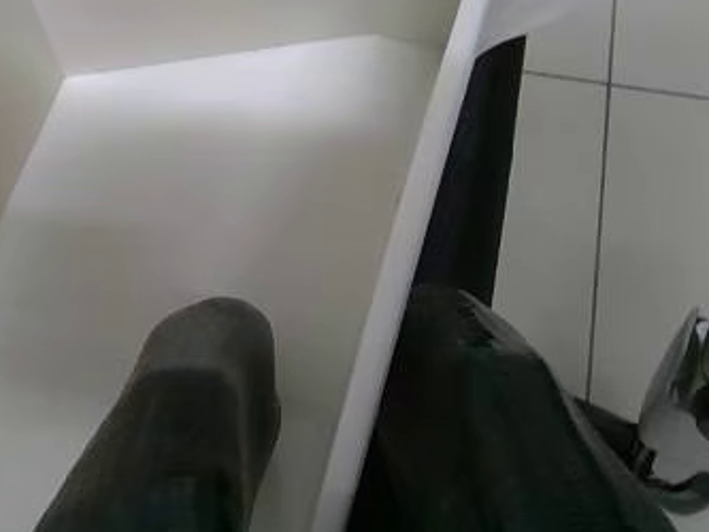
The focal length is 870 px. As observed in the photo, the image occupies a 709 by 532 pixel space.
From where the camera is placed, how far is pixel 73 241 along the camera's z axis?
0.411 feet

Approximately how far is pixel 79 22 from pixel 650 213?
831 mm

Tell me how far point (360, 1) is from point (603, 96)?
84.5 centimetres

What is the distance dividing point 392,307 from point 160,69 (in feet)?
0.25

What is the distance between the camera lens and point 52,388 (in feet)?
0.37

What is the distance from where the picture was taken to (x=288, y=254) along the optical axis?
120 millimetres

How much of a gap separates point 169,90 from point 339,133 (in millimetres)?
29

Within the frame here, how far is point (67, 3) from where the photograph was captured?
0.13 metres

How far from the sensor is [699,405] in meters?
0.52

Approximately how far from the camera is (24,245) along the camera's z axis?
12.5cm

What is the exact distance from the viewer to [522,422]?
7.0 centimetres

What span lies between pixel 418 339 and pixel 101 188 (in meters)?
0.07

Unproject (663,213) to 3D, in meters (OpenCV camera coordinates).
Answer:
(0.296, -0.050, 0.893)

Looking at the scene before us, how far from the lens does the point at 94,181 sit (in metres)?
0.13

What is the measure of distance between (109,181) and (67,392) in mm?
35

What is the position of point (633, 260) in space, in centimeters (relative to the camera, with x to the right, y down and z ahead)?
(26.5, -0.5, 88.2)

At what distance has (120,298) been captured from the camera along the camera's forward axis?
0.12 metres

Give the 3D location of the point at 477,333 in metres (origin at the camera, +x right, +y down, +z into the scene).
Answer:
(0.011, 0.006, 0.080)
